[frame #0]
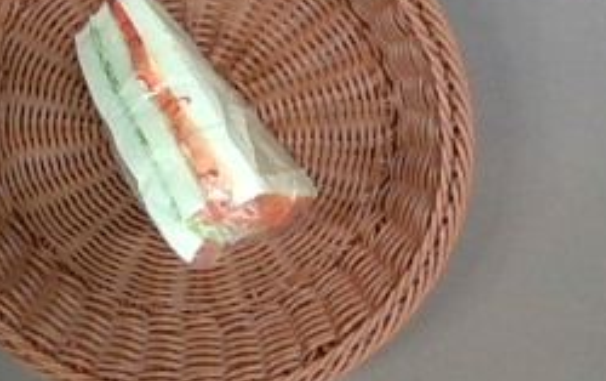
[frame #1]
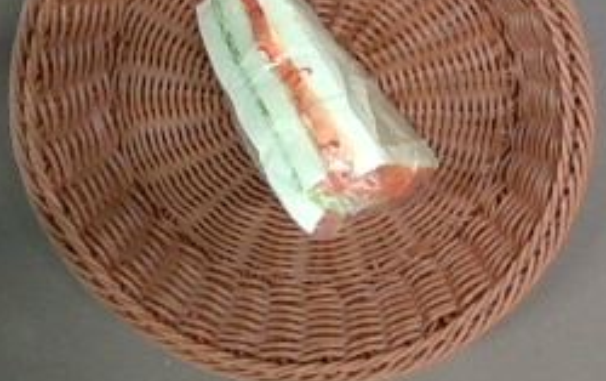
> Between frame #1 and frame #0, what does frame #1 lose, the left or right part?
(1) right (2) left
(1) right
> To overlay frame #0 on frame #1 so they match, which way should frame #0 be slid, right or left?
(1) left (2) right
(2) right
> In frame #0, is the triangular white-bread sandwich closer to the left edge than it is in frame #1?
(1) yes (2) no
(1) yes
